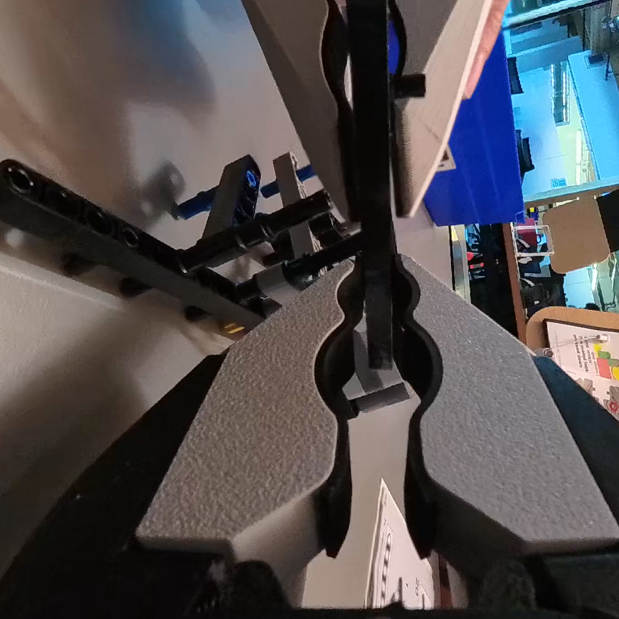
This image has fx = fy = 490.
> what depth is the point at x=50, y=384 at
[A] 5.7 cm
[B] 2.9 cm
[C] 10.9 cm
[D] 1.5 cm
C
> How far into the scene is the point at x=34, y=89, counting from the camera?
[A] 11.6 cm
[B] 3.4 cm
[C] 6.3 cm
A
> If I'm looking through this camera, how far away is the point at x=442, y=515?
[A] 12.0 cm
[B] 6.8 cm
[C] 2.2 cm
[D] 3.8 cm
B
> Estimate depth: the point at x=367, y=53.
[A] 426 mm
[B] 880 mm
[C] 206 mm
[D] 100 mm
D
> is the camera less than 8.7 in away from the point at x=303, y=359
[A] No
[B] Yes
B
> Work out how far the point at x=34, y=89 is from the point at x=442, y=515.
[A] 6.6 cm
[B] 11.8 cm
B
